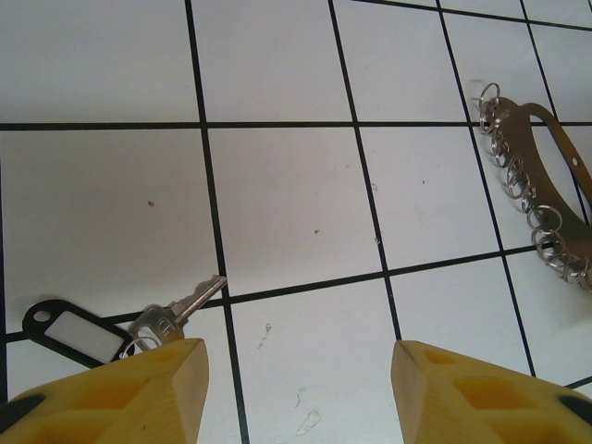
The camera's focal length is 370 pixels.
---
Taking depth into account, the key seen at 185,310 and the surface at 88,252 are 5 cm apart.
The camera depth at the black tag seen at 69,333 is 16 cm.
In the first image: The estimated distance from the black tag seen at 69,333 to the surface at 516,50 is 39 cm.
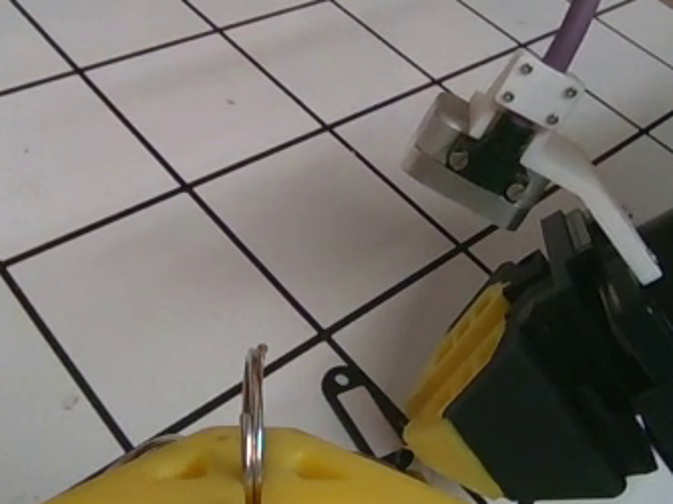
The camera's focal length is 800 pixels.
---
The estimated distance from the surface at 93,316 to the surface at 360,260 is 13 cm.
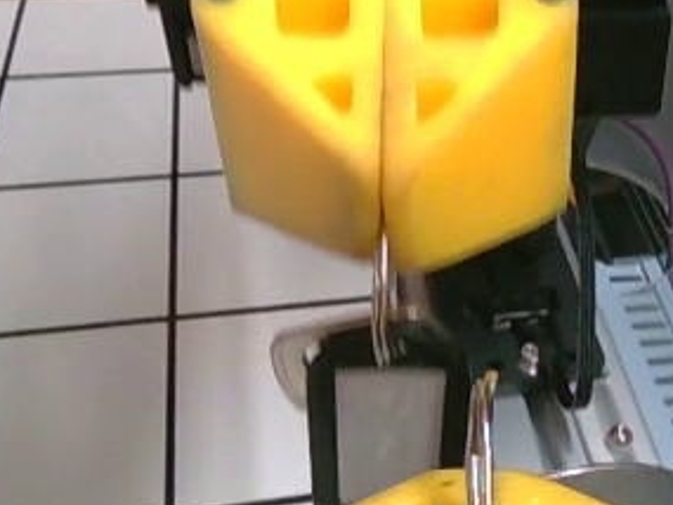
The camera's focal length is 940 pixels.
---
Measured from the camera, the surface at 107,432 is 40 cm away.
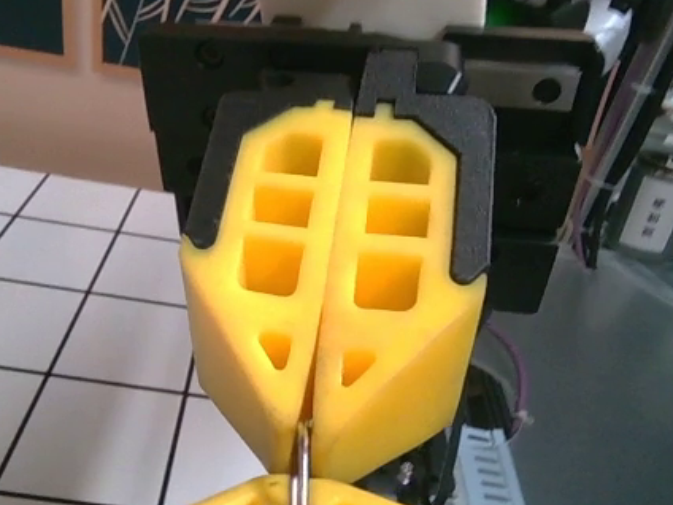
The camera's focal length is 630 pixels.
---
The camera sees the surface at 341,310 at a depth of 10 cm.
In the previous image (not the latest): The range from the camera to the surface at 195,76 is 20 cm.
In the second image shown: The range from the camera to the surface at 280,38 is 49 cm.
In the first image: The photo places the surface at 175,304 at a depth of 18 cm.
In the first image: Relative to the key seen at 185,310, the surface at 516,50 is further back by 13 cm.
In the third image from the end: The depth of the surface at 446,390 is 28 cm.
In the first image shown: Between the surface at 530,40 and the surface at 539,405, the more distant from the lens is the surface at 530,40.
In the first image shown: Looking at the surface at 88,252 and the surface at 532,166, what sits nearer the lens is the surface at 88,252.
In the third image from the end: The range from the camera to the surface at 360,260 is 39 cm.
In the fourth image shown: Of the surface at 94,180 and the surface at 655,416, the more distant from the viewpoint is the surface at 94,180.
